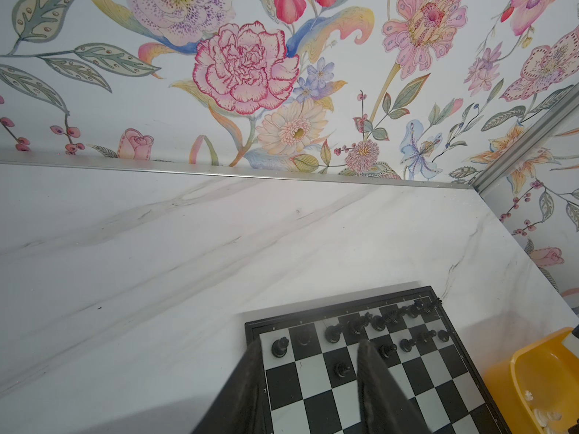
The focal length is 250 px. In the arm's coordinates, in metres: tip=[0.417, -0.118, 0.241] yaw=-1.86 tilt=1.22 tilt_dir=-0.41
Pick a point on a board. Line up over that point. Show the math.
Board: pixel (311, 408)
Going straight down, the gripper lands at: (236, 421)
Offset right in the picture ≈ 0.075 m
Offset up in the picture ≈ 0.010 m
Picture right, in the arm's axes = (cos(yaw), sin(yaw)) = (cos(-1.86), sin(-1.86)) = (-0.285, -0.958)
Picture up, in the arm's axes = (-sin(yaw), cos(yaw)) = (0.958, -0.285)
Move = offset right · picture right + offset up · picture up = 0.075 · (-0.285, -0.958) + 0.010 · (0.958, -0.285) = (-0.012, -0.075) m
Goal = tip + move = (0.417, -0.118) + (-0.012, -0.075) = (0.405, -0.193) m
Distance to move = √((-0.012)² + (-0.075)²) = 0.076 m
Lined up before moving (within 0.02 m)? 0.076 ≥ 0.02, so no
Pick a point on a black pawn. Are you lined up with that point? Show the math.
Black pawn: pixel (279, 348)
Going straight down, the gripper lands at: (236, 421)
Offset right in the picture ≈ 0.034 m
Offset up in the picture ≈ 0.059 m
Picture right, in the arm's axes = (cos(yaw), sin(yaw)) = (cos(-1.86), sin(-1.86)) = (-0.285, -0.958)
Picture up, in the arm's axes = (-sin(yaw), cos(yaw)) = (0.958, -0.285)
Move = offset right · picture right + offset up · picture up = 0.034 · (-0.285, -0.958) + 0.059 · (0.958, -0.285) = (0.047, -0.049) m
Goal = tip + move = (0.417, -0.118) + (0.047, -0.049) = (0.464, -0.167) m
Distance to move = √(0.047² + (-0.049)²) = 0.068 m
Lined up (within 0.02 m)? 0.068 ≥ 0.02, so no
